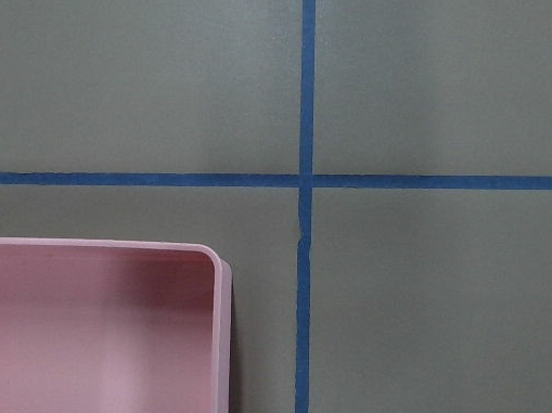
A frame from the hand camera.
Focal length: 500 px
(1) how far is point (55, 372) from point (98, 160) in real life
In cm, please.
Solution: about 16.9 centimetres
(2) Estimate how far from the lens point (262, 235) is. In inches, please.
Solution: about 15.2 inches
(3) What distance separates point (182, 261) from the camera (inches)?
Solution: about 15.2 inches
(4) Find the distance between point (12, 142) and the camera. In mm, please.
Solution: about 405 millimetres
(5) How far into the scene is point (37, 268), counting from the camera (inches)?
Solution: about 15.4 inches
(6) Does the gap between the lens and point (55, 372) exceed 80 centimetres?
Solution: no
